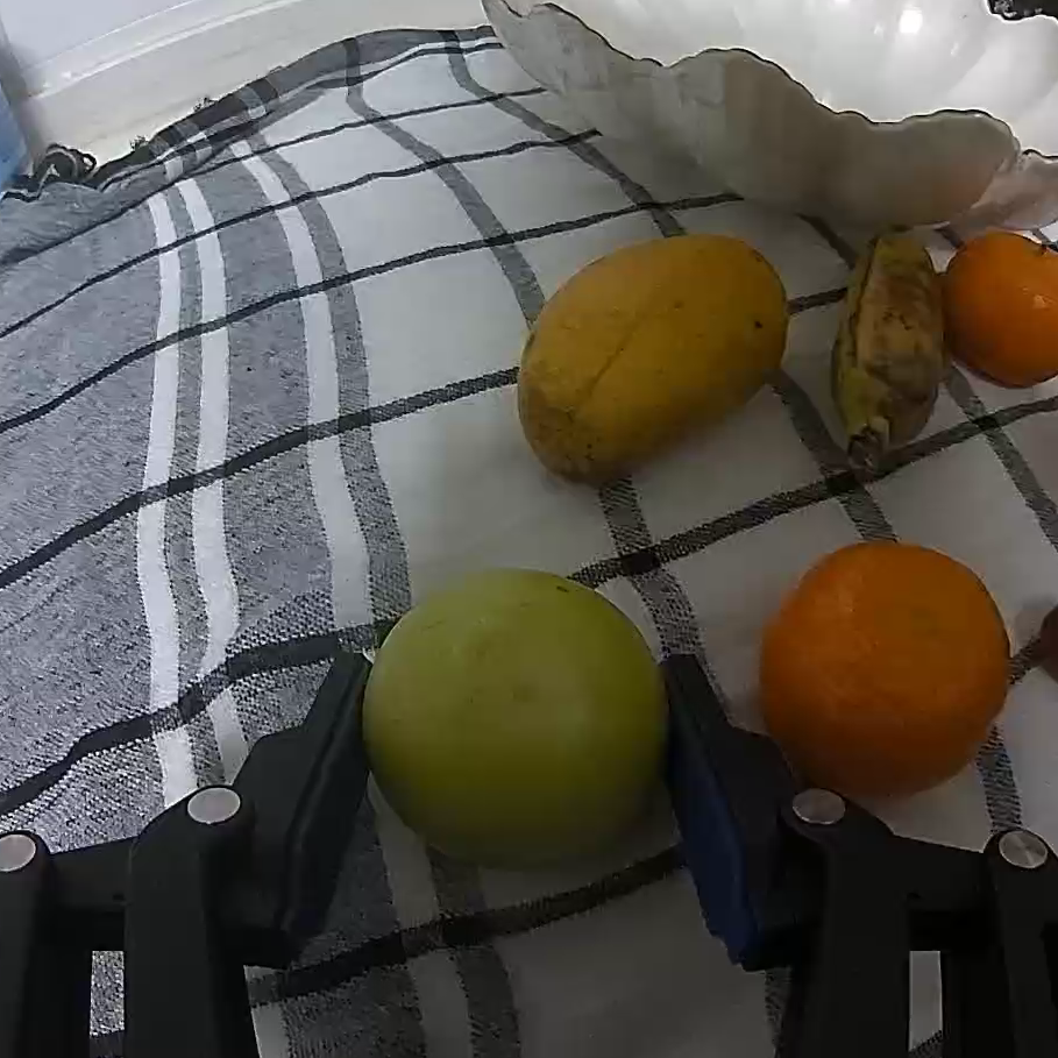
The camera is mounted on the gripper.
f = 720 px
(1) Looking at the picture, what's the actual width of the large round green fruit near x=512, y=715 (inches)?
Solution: Around 1.7 in.
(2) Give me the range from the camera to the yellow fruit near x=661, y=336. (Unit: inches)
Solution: Around 5.8 in.
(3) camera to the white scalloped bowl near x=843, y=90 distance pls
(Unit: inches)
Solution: Around 11.2 in.
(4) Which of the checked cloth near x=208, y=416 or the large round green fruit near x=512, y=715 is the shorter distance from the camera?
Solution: The large round green fruit.
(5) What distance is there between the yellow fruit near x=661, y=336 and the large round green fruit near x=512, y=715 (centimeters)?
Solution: Around 8.9 cm.
